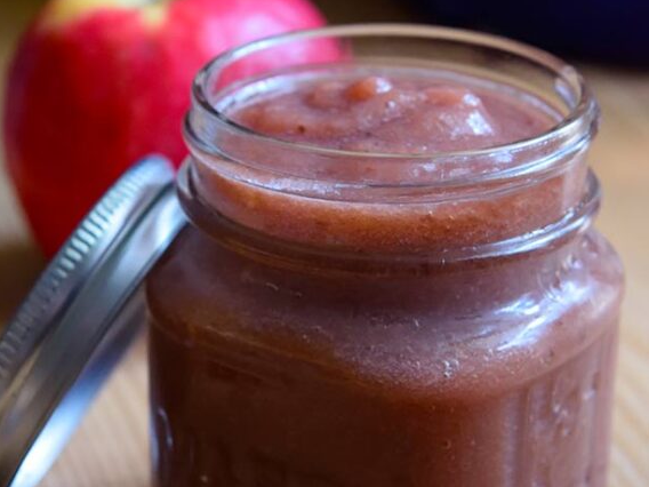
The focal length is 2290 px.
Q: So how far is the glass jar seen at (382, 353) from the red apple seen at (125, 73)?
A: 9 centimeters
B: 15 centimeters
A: B
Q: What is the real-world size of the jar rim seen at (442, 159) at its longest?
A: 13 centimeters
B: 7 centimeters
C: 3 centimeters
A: B
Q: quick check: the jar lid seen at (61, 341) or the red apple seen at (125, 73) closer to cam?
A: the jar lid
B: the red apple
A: A
